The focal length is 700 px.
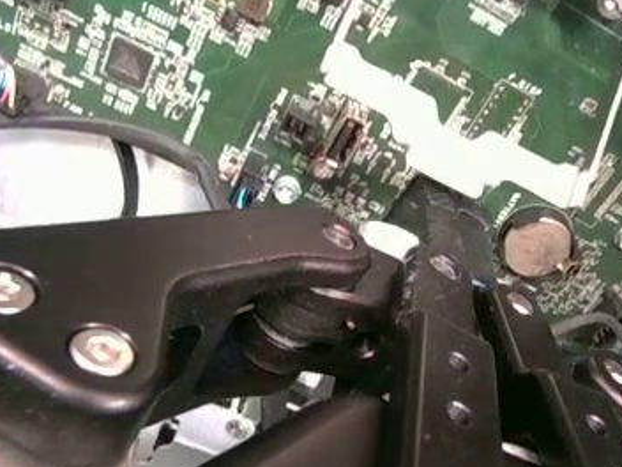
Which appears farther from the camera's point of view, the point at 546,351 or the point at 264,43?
the point at 264,43

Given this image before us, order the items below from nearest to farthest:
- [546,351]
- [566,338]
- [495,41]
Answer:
[546,351]
[495,41]
[566,338]

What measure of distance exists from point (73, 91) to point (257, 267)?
12.1cm

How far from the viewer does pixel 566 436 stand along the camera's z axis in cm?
8.5

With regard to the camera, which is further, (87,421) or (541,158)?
(541,158)

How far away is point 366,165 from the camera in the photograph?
0.197 metres

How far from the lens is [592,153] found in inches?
7.35

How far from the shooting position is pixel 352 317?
115 mm

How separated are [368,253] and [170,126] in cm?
10.0

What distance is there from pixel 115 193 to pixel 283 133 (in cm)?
6.5

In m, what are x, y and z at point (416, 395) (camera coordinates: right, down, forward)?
(0.012, 0.019, 0.080)

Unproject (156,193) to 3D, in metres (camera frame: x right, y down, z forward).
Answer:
(-0.047, -0.012, 0.225)

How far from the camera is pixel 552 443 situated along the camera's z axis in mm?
87

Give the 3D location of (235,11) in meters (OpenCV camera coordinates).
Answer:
(-0.018, -0.055, 0.180)

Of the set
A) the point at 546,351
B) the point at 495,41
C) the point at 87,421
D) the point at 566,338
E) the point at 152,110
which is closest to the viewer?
the point at 87,421

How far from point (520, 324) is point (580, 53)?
8.9cm

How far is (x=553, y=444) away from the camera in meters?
0.087

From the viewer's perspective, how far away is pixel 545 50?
0.175m

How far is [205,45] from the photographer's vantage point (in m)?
0.186

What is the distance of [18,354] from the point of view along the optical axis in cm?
6.7

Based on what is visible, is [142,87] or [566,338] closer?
[142,87]

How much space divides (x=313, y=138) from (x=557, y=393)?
0.115 metres

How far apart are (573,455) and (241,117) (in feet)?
0.448
